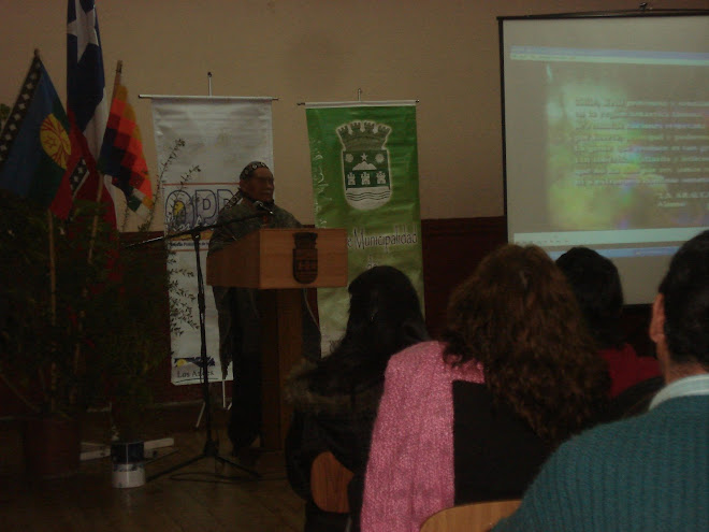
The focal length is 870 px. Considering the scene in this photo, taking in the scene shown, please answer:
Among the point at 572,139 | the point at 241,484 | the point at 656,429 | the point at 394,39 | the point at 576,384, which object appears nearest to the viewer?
the point at 656,429

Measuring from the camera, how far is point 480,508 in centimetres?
132

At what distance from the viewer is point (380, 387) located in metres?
2.35

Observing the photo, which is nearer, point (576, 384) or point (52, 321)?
point (576, 384)

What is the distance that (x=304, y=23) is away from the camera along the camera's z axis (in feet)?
23.0

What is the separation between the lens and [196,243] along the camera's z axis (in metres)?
4.22

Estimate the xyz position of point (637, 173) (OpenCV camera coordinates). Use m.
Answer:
(1.77, -0.58, 5.41)

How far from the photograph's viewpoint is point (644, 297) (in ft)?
18.1

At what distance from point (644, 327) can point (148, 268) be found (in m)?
3.91

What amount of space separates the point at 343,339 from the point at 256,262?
64.9 inches

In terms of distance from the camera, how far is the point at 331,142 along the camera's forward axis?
6.09m

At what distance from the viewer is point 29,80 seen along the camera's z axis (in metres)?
4.77

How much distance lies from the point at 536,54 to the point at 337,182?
1.63m

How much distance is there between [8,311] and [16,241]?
0.41 m

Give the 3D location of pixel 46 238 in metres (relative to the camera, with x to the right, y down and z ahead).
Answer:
(-1.67, -0.15, 4.71)

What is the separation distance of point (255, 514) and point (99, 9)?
167 inches

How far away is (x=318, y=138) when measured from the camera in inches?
239

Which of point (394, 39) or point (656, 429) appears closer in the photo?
point (656, 429)

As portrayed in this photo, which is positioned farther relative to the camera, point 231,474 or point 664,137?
point 664,137

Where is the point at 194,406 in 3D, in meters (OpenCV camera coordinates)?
(-1.20, 1.06, 6.52)

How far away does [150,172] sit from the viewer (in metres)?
6.54

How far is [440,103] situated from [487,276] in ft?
18.9

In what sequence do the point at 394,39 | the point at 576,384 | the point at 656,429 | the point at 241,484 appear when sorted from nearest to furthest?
1. the point at 656,429
2. the point at 576,384
3. the point at 241,484
4. the point at 394,39
